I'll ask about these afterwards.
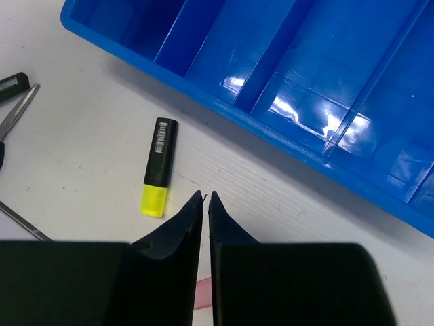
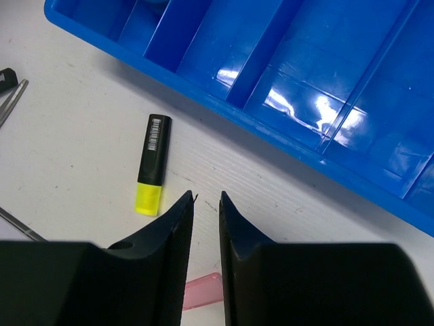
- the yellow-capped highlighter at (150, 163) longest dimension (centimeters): 10
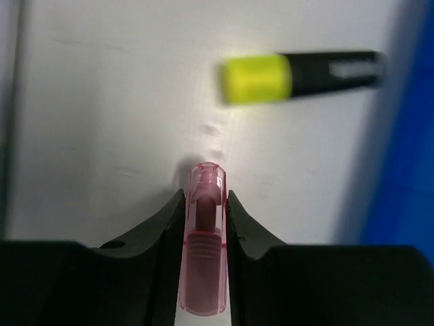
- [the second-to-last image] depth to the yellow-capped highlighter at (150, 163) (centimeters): 27
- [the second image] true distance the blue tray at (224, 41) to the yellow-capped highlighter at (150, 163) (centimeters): 14
